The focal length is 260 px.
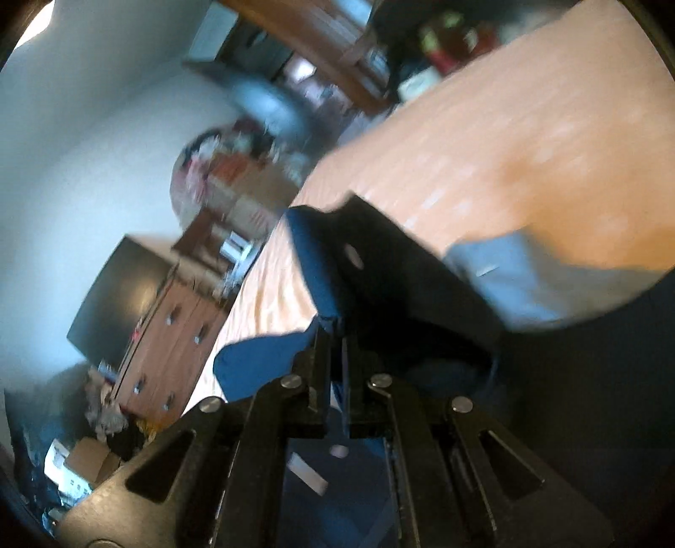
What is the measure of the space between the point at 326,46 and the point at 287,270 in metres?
1.611

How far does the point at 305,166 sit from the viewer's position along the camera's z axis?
1889 millimetres

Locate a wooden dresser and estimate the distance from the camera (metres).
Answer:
(169, 346), 1.053 metres

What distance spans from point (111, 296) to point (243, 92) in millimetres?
1894

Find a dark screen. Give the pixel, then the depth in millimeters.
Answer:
(118, 304), 1082 millimeters

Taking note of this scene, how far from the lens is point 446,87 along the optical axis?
2.168 feet

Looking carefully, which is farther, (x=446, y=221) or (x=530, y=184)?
(x=446, y=221)

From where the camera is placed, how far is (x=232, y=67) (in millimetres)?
1791

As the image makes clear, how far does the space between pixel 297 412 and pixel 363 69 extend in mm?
1869

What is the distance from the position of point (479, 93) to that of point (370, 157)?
403 millimetres

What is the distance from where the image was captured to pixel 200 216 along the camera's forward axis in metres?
1.568

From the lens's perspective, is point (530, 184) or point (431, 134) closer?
point (530, 184)

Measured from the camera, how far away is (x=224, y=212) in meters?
1.583

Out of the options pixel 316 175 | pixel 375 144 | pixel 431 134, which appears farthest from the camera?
pixel 316 175

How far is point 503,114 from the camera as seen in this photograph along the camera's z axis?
14.48 inches

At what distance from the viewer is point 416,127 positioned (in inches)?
25.59

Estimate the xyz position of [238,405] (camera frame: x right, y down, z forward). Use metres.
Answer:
(-0.031, 0.046, 0.071)

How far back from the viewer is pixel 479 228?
0.300 metres

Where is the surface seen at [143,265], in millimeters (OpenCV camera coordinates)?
(-1140, 0, 1253)
